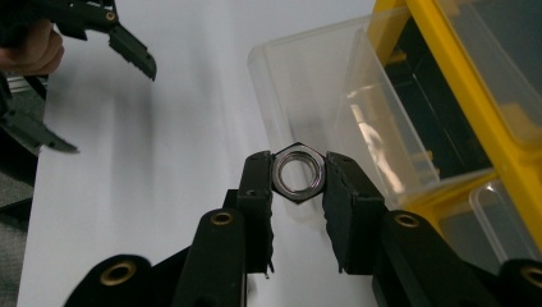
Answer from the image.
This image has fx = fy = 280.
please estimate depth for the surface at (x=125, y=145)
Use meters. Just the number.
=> 0.278
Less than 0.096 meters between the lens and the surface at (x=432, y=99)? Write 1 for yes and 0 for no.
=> 0
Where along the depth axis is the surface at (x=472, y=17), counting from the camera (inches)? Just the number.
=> 5.6
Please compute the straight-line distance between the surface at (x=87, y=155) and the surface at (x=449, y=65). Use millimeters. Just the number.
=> 311
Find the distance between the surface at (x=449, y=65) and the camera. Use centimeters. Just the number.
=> 15.4
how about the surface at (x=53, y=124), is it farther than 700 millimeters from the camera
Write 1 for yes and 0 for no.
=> 0
